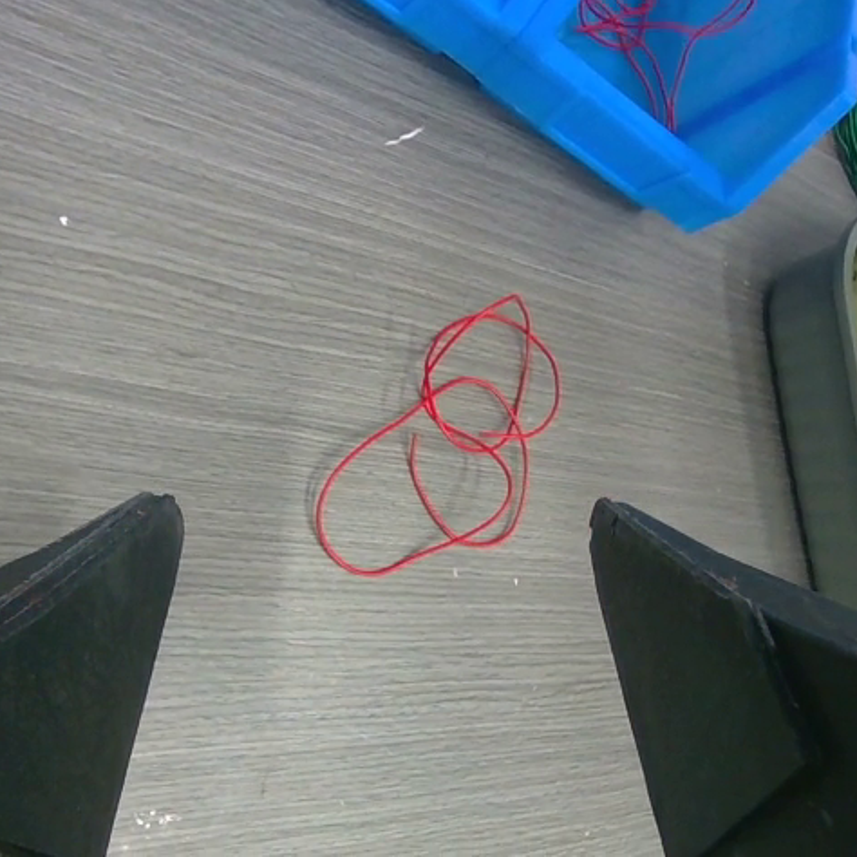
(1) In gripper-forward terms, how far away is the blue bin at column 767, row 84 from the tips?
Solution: 28.7 cm forward.
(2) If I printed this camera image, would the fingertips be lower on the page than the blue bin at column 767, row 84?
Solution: Yes.
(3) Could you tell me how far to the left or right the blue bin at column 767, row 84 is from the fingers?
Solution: 19.6 cm right or so.
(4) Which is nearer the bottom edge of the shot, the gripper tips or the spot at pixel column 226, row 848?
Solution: The spot at pixel column 226, row 848 is closer to the bottom edge than the gripper tips.
